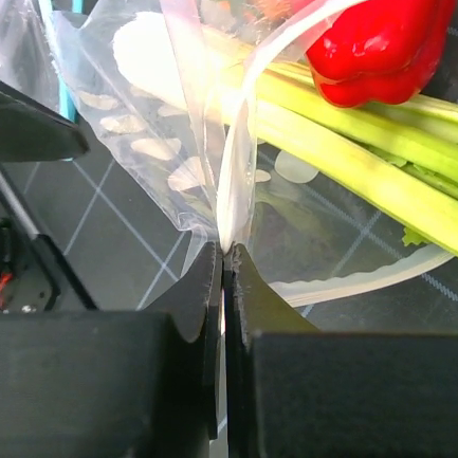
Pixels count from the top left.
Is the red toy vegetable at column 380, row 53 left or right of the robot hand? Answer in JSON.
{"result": "right"}

